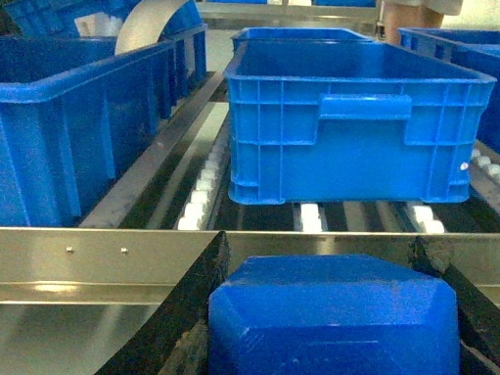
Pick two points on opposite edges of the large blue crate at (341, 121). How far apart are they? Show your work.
Actual span ≈ 29.6 cm
Endpoints: (231, 122), (478, 120)
Apparent span = √((478 - 231)² + (122 - 120)²) = 247 px
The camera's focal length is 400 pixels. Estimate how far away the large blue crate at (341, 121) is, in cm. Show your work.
Depth = focal length × actual span / apparent span = 400 × 29.6 / 247 = 47.9 cm
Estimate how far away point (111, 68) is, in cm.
49.7
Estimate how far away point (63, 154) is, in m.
0.412
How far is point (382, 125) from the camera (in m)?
0.463
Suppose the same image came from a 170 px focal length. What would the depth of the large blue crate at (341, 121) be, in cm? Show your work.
Depth = focal length × actual span / apparent span = 170 × 29.6 / 247 = 20.4 cm
